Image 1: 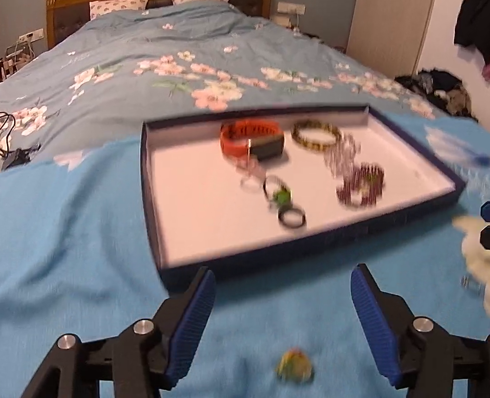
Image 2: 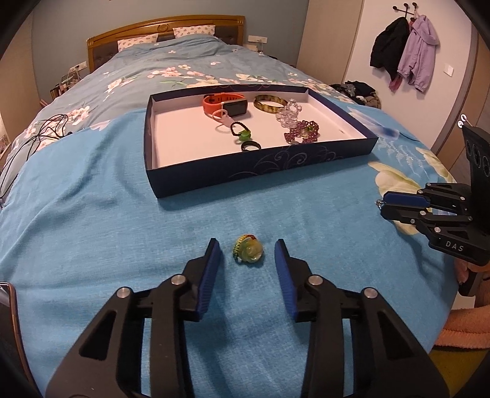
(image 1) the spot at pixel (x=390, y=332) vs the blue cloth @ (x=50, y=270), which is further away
My answer is the blue cloth @ (x=50, y=270).
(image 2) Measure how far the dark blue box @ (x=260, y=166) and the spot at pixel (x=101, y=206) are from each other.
Around 15.3 cm.
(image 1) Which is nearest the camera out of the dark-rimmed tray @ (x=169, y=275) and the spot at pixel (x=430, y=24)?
The nearer one is the dark-rimmed tray @ (x=169, y=275).
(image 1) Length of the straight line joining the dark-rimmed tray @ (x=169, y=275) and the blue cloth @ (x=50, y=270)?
Roughly 10.3 cm.
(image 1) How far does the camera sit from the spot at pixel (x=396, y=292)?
It's 17.1 cm away.
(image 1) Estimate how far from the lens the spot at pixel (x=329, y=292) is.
Somewhere near 17.3 cm.
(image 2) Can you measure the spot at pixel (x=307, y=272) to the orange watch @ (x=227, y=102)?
I'd say 22.1 cm.
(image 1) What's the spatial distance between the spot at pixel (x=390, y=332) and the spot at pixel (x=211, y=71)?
I'd say 79.2 cm.
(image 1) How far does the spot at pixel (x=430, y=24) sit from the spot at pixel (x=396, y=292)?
The distance is about 212.1 cm.
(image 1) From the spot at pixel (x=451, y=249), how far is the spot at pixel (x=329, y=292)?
About 13.1 cm apart.
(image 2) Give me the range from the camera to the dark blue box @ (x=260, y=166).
It's roughly 17.0 cm from the lens.
